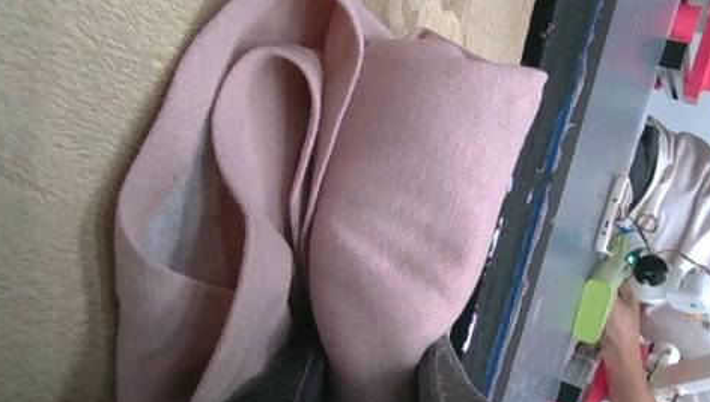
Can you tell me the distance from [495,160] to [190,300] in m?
0.061

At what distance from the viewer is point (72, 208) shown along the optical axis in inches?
3.35

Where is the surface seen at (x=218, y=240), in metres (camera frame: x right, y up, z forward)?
(-0.022, -0.006, 0.107)

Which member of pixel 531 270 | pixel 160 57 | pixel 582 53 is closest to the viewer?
pixel 160 57

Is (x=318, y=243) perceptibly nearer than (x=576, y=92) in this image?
Yes

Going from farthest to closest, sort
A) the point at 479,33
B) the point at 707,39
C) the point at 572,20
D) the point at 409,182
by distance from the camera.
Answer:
the point at 707,39
the point at 572,20
the point at 479,33
the point at 409,182

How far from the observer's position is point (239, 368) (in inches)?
4.19

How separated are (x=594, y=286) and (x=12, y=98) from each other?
0.672 m

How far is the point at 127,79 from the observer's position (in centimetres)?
8.7

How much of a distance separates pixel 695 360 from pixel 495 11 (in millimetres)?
994

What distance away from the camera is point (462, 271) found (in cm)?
12.4

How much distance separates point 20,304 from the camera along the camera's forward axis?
0.082 m

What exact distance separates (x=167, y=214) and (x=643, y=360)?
0.960 m

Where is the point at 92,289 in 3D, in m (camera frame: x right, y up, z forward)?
(-0.036, -0.012, 0.092)

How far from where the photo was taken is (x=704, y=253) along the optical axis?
1030 mm

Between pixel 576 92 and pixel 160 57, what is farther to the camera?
pixel 576 92

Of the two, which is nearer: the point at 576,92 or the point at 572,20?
the point at 572,20

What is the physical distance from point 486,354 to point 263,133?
25.6cm

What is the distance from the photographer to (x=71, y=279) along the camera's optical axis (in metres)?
0.088

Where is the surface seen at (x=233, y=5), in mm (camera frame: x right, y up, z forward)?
(-17, 28, 98)

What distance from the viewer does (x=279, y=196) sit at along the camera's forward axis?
116 millimetres

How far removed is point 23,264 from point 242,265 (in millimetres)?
30

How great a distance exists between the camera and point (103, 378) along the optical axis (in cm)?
9.8
